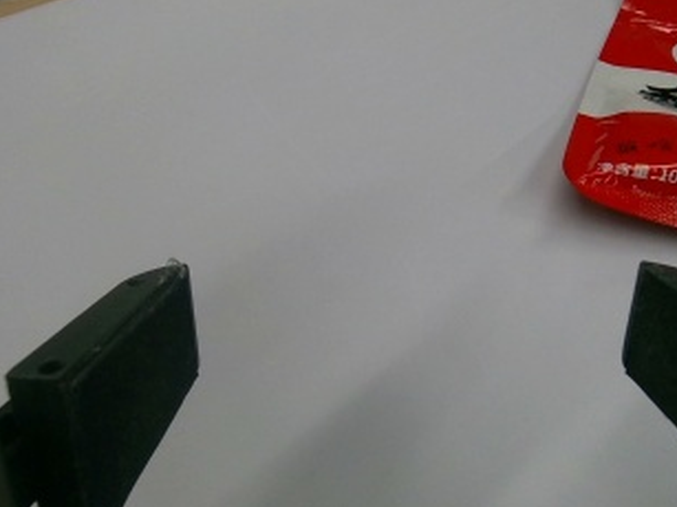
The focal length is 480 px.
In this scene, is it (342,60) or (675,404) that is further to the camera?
(342,60)

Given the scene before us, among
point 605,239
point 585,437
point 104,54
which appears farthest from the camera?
point 104,54

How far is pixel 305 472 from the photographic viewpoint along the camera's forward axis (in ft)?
0.459

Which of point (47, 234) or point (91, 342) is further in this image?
point (47, 234)

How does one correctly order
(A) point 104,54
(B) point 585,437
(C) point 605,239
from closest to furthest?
(B) point 585,437
(C) point 605,239
(A) point 104,54

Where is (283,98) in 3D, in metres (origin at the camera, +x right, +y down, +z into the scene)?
(-0.029, -0.082, 0.255)

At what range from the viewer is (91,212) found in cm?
21.3

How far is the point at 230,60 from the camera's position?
0.281 metres

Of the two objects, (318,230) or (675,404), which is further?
(318,230)

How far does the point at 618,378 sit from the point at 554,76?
169 mm

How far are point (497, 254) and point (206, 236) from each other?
0.383 feet

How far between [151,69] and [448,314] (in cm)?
22.6

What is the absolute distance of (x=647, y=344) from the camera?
0.086 metres

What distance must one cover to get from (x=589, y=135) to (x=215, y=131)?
0.174m

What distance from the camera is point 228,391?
0.517 ft

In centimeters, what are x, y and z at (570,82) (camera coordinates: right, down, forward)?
(12.1, -8.9, 24.4)

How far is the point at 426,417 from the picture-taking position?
14.6 cm

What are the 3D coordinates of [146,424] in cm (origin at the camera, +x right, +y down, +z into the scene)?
(-3.1, 2.7, 7.7)

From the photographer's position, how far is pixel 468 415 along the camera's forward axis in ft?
0.478

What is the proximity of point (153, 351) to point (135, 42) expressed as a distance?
28.3 centimetres

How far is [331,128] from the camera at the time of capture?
9.27 inches

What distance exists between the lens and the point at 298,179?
0.216 m

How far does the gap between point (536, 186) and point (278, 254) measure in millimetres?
113
